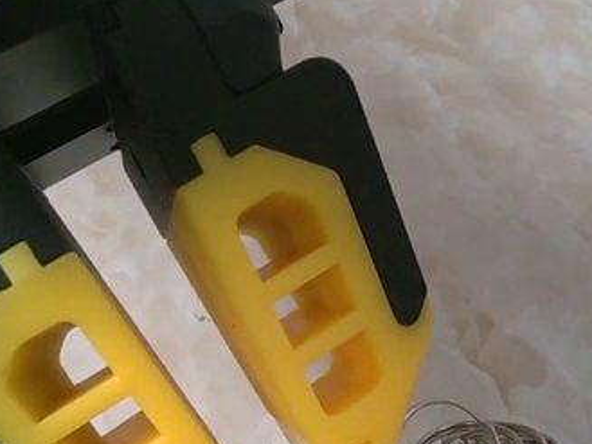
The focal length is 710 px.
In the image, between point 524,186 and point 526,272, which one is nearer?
point 526,272

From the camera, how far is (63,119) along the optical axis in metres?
0.119

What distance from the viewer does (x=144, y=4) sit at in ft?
0.272

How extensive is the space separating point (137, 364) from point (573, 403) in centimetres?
23.4

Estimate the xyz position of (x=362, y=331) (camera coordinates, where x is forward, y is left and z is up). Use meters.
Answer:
(0.100, -0.010, -0.016)

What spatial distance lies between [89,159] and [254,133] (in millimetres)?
58

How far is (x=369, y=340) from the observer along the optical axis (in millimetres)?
101

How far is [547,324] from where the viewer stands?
0.966 ft

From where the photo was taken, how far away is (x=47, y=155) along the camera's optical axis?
0.395 feet

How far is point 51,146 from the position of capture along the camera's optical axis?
119mm

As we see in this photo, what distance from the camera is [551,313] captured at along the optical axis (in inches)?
11.70

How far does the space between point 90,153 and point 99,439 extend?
0.059 meters

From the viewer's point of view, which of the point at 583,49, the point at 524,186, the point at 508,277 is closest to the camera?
the point at 508,277

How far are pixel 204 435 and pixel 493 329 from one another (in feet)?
0.734

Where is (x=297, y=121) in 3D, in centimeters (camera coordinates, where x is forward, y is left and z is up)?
(9.0, 0.0, 1.2)

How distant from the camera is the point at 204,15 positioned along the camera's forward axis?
0.277ft

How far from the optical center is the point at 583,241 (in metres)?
0.318

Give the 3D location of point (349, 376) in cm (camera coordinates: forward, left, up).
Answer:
(10.6, -0.8, -2.4)

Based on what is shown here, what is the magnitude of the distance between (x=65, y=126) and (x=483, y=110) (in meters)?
0.285

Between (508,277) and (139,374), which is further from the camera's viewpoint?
(508,277)

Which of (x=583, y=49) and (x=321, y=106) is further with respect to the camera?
(x=583, y=49)

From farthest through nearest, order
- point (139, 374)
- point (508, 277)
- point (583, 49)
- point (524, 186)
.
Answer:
point (583, 49)
point (524, 186)
point (508, 277)
point (139, 374)
